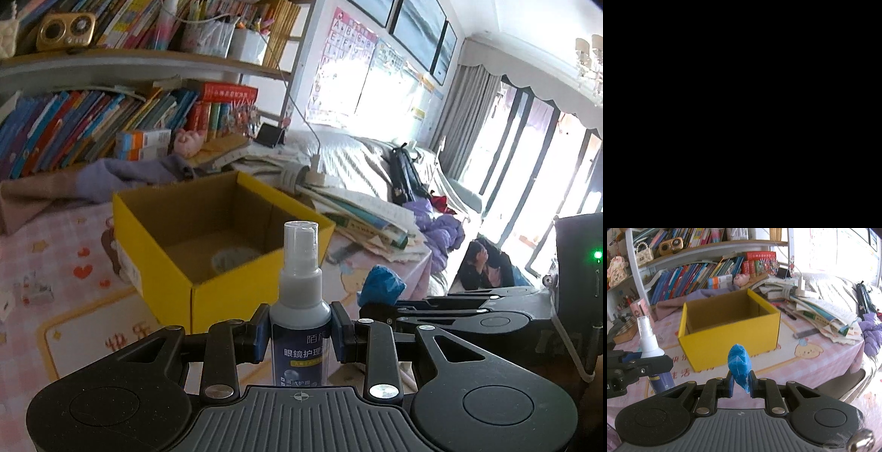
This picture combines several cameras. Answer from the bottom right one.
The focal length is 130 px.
> Depth estimate for the blue wad seen at (739,364), please.
1: 0.066 meters 2: 0.020 meters 3: 0.036 meters 4: 0.118 meters
4
> What's the camera's distance to point (796,287)?
1: 0.525 meters 2: 0.296 meters
1
> Which lies at the greater depth: point (731,356) or point (708,244)?
1: point (731,356) 2: point (708,244)
2
> How far do you reckon the blue wad seen at (739,364) is from point (753,363)?
1: 0.792 meters 2: 0.339 meters 3: 0.222 meters 4: 0.518 meters
3
> Guess how far point (742,364) is from the lens.
1: 0.118 meters 2: 0.188 meters
1
> How far from the camera would you say point (798,338) is?
1: 0.252 meters 2: 0.395 meters 3: 0.619 meters
2
